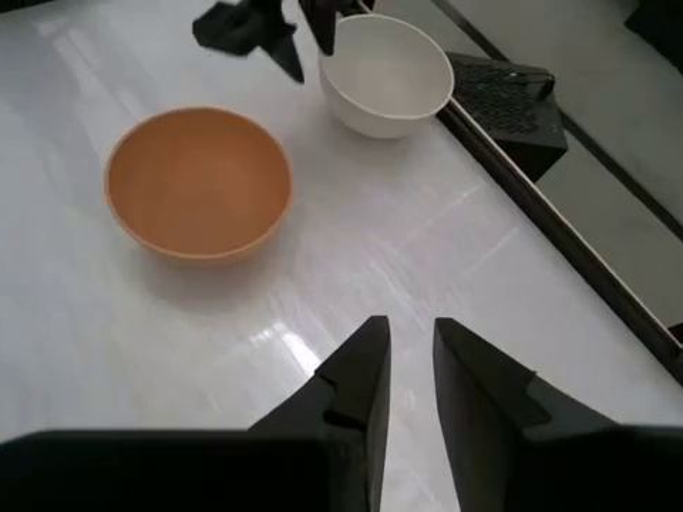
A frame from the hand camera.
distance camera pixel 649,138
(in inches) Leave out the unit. 74.5
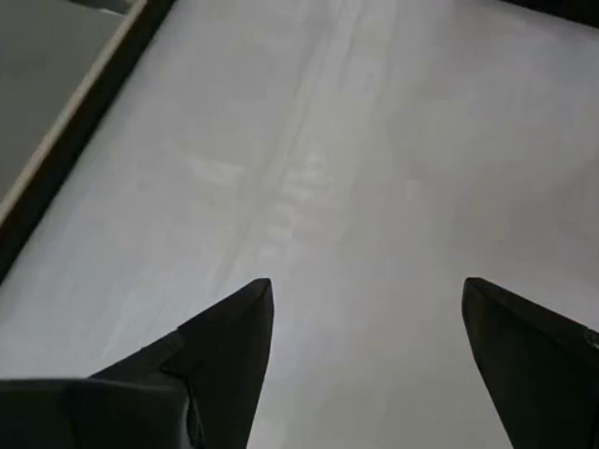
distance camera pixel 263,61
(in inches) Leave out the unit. 18.7
